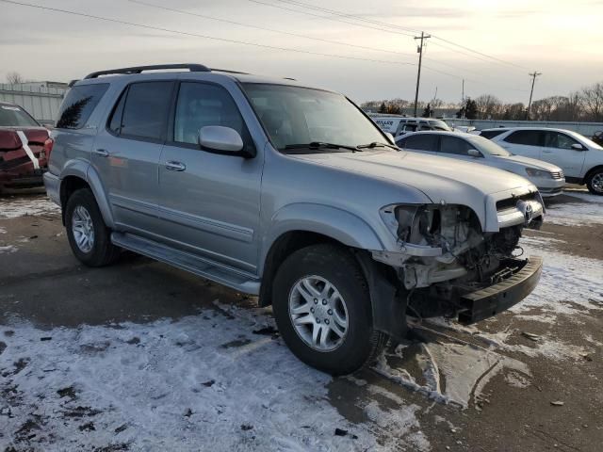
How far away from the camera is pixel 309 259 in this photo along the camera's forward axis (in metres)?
3.27

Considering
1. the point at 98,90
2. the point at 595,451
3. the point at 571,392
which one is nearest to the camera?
the point at 595,451

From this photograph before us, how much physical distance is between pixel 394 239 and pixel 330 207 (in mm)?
496

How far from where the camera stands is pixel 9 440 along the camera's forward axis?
2609mm

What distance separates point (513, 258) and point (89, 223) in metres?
4.20

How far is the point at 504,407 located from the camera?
3.09 m

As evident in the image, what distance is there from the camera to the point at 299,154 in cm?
363

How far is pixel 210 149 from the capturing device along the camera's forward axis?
12.2 ft

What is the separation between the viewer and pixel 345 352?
3.17 metres

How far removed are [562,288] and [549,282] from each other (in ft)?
0.68

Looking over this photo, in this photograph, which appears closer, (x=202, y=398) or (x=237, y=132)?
(x=202, y=398)

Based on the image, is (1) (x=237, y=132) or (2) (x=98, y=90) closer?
(1) (x=237, y=132)

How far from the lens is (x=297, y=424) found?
281cm

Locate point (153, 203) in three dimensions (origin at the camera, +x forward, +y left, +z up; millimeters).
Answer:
(4488, 1321, 197)

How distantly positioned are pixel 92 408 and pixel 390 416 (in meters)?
1.72

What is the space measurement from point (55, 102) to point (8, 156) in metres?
18.3

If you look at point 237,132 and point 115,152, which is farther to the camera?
point 115,152

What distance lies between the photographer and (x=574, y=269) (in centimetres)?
601

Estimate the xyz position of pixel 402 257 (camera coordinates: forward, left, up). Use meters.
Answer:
(2.86, -0.57, -0.18)

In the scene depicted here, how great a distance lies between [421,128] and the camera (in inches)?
782

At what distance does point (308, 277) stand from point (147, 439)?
4.37 feet

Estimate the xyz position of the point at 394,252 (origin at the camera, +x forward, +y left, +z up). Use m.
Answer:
(2.86, -0.53, -0.15)

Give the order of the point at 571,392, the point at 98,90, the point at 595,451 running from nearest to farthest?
1. the point at 595,451
2. the point at 571,392
3. the point at 98,90
